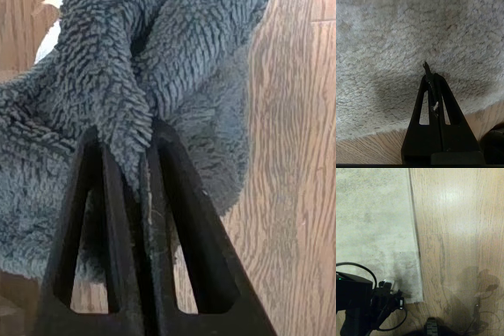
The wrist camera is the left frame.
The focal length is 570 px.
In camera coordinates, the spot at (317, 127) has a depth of 50.2 cm.
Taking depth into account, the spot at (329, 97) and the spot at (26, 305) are 33.7 cm apart.
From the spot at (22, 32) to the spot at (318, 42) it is 23.5 cm.
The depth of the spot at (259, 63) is 47.1 cm.
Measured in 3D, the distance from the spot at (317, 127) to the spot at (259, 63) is 7.8 cm.
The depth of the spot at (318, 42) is 47.0 cm.
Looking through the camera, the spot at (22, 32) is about 43.6 cm away.
